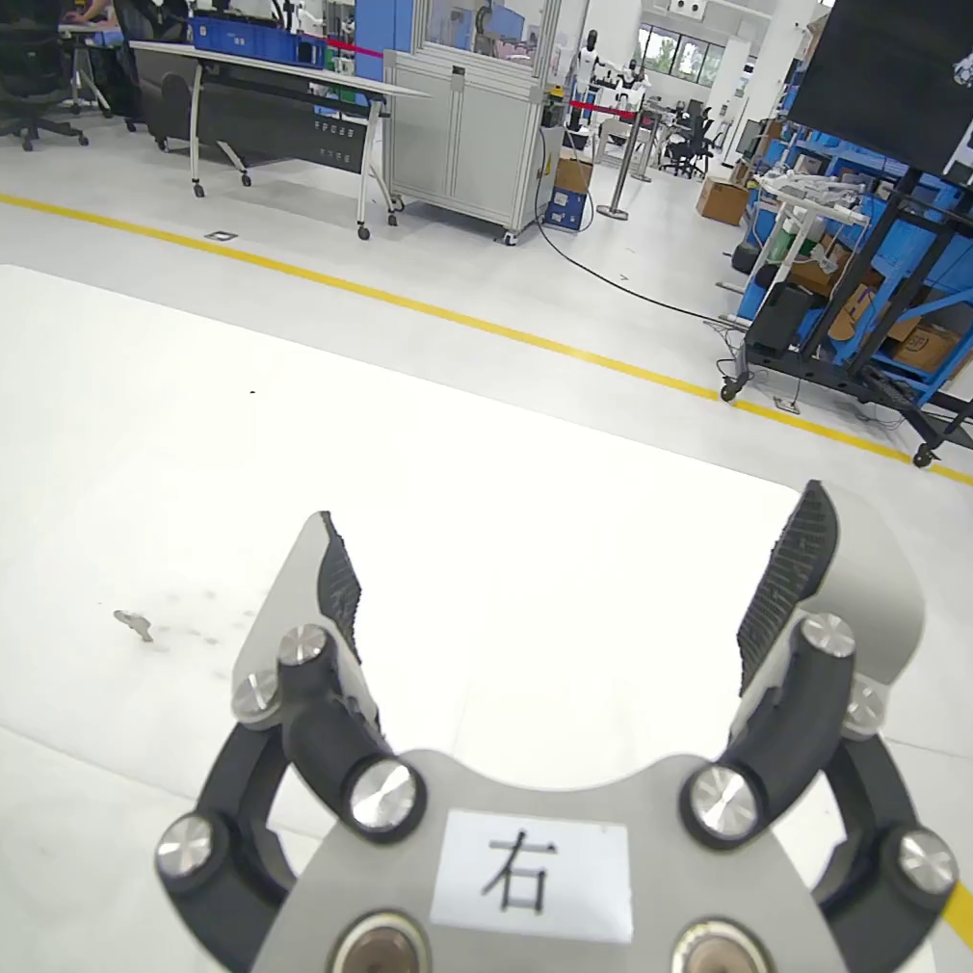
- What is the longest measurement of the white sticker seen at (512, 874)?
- 2.1 centimetres
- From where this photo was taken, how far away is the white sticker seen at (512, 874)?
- 5.0 centimetres
